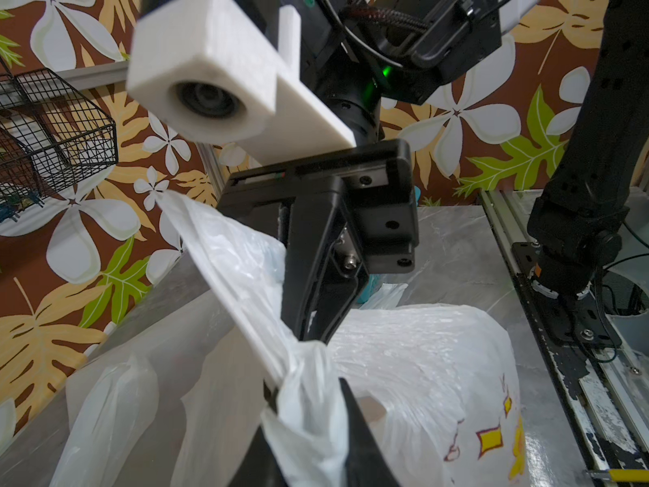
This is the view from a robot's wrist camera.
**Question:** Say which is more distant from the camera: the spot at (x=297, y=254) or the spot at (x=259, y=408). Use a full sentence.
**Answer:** Of the two, the spot at (x=297, y=254) and the spot at (x=259, y=408), the farther is the spot at (x=259, y=408).

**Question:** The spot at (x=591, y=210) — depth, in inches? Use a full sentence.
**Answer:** By my estimate, the spot at (x=591, y=210) is 13.2 inches from the camera.

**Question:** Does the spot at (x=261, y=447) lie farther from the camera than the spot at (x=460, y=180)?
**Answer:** No.

